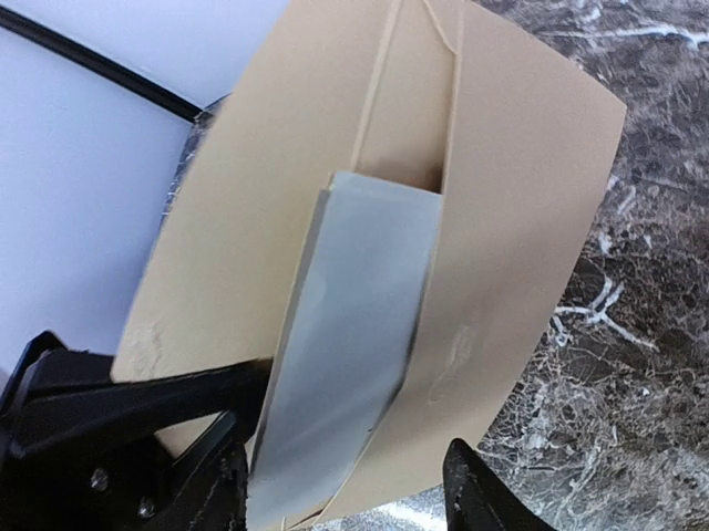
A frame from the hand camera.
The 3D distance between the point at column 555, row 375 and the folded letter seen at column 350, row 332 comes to 18.2 cm.
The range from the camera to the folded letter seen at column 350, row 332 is 9.9 cm.
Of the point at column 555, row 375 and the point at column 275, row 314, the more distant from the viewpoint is the point at column 555, row 375.
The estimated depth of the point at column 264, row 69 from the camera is 6.8 cm.
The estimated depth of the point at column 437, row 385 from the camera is 12.9 cm.
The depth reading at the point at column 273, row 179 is 7.9 cm.
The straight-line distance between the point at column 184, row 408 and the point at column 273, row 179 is 6.4 cm.
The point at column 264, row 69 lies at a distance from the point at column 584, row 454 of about 25.5 cm.
